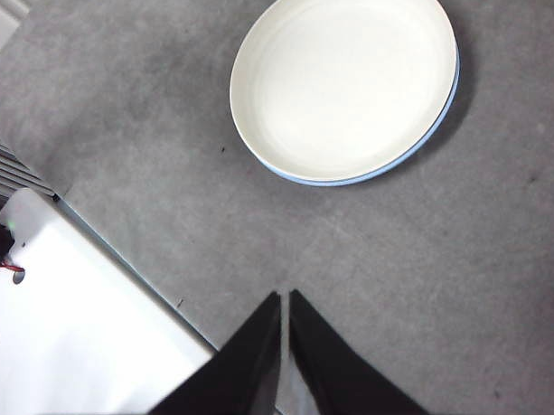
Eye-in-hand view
From this vantage point, how far off is the white plate at (343, 82)?
About 38.6 centimetres.
Give the depth of the spot at (239, 334) relative to the camera.
About 9.4 centimetres.
If I drew a straight line from the white plate at (343, 82) to the spot at (532, 235), how long would it be?
About 20.7 centimetres.
the depth at the spot at (58, 229)?
About 47.7 centimetres.
Please report the distance between the lens and the spot at (138, 110).
About 49.2 centimetres.
What distance separates the spot at (456, 278) from the camera?
About 30.1 centimetres.
How far does the spot at (42, 129) lie from the point of view of this shot?
About 55.3 centimetres.
Which is the more faraway one, the spot at (288, 229) or the spot at (532, 235)?
The spot at (288, 229).
